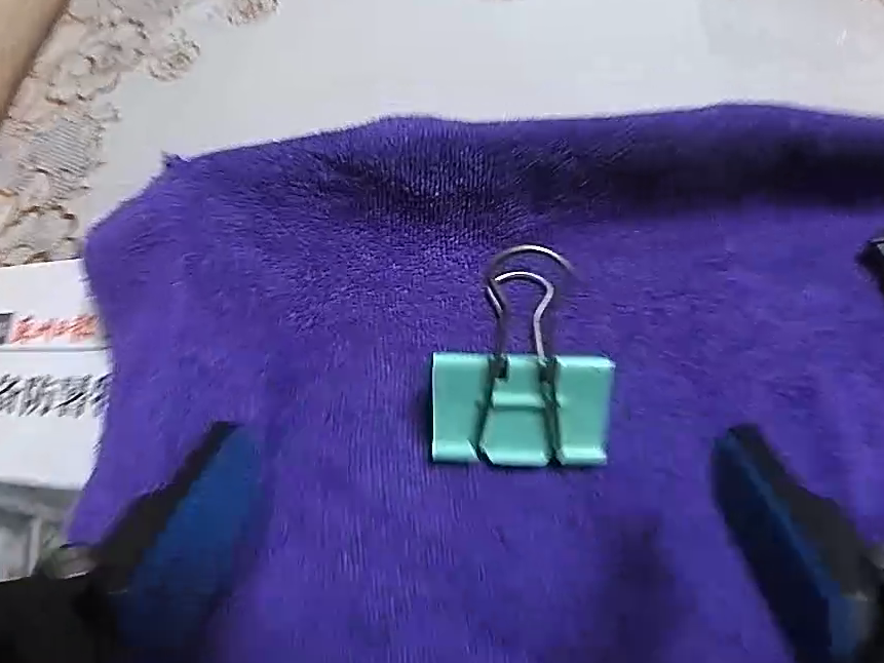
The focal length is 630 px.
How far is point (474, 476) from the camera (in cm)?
14.5
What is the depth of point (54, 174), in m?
0.207
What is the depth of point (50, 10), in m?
0.264
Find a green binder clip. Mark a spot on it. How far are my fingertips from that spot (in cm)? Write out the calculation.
Where the fingertips would meet: at (483, 425), depth ≈ 13.1 cm
Green binder clip: at (503, 410), depth ≈ 14.3 cm
Forward = object depth - fingertip depth = 14.3 - 13.1 = 1.2 cm
Right of the fingertips ≈ 0.5 cm
Down from the fingertips ≈ 0.0 cm
Total distance = sqrt(forward^2 + right^2 + down^2) = sqrt(1.2^2 + 0.5^2 + 0.0^2) = 1.3 cm
